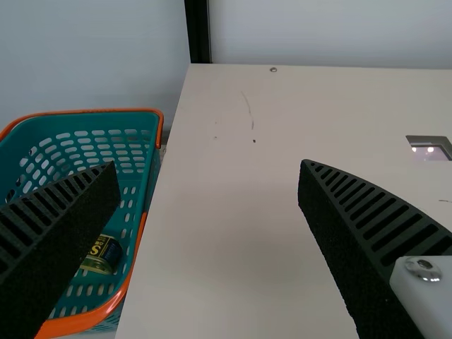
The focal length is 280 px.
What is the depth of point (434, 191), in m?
0.348
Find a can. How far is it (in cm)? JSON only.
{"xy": [102, 258], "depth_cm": 47.1}
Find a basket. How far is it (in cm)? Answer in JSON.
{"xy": [46, 147], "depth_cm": 53.8}
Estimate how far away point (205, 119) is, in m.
0.443
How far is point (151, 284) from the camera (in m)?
0.274
